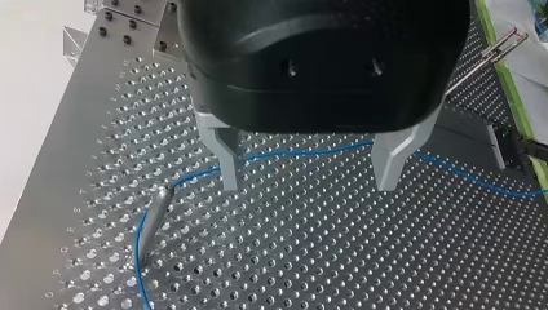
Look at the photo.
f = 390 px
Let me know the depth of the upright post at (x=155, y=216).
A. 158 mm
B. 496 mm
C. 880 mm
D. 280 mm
D
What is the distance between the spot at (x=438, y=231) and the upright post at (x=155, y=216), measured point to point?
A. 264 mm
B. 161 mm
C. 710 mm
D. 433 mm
D
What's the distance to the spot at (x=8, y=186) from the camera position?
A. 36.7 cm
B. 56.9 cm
A
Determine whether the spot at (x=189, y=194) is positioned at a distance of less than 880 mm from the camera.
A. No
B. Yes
B
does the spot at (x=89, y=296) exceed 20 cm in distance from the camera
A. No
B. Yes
B
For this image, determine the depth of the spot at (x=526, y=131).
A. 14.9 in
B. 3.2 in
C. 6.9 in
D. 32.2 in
D
